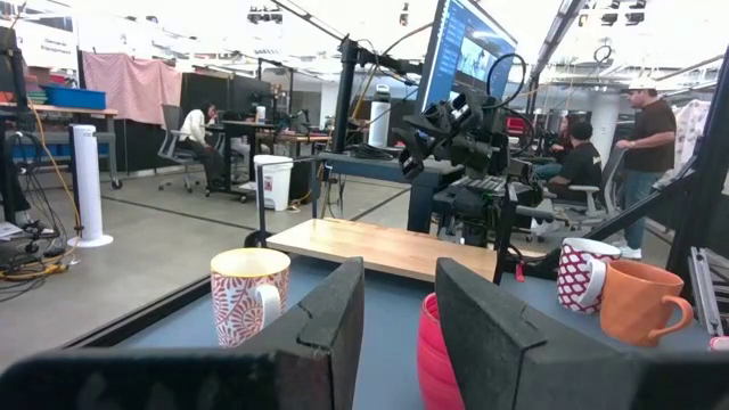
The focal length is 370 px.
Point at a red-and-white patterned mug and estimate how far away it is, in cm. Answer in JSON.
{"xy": [578, 290], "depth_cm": 57.9}
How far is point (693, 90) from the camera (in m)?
3.947
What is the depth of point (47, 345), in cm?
172.3
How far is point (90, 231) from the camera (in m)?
3.028
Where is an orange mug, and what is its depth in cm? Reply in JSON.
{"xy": [641, 289], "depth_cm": 48.8}
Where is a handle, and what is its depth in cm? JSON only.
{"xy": [656, 334], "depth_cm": 48.6}
